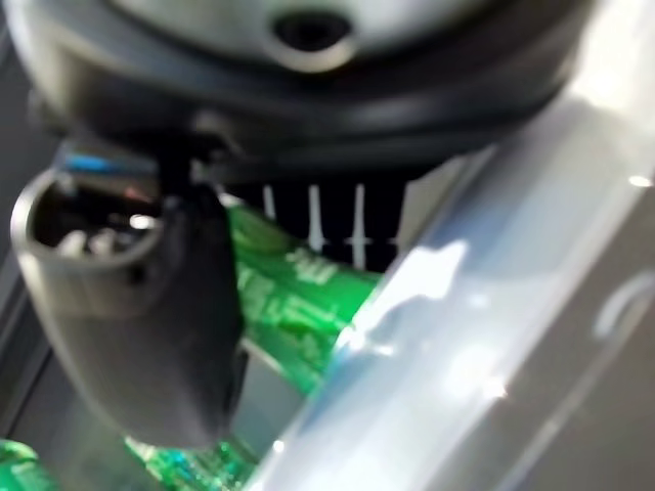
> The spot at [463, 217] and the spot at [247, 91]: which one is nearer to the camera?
Of the spot at [463, 217] and the spot at [247, 91], the one in front from the camera's view is the spot at [247, 91].
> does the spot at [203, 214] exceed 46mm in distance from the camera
yes
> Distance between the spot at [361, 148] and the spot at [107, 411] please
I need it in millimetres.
The direct distance between the spot at [361, 148] and the spot at [107, 411] works out to 86mm.
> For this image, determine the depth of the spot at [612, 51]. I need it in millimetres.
The spot at [612, 51] appears at a camera distance of 76mm.
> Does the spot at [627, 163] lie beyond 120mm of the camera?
no
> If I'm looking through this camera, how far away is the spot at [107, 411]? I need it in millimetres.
From the lens, the spot at [107, 411] is about 76mm away.
